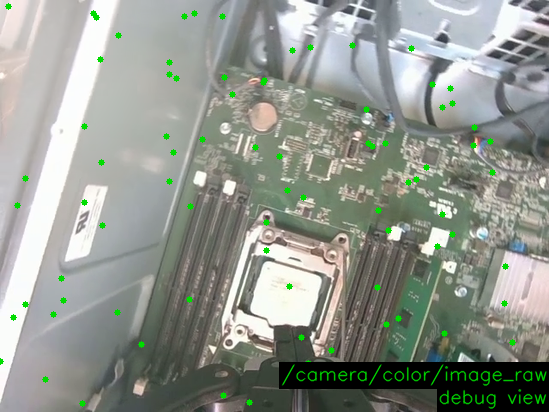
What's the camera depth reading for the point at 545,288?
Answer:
23 cm
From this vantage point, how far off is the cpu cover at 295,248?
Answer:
24 cm
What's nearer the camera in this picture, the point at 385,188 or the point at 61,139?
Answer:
the point at 61,139
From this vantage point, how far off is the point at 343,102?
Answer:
24 cm
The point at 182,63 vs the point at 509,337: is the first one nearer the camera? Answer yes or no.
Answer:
yes
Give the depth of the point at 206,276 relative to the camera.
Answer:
24 cm
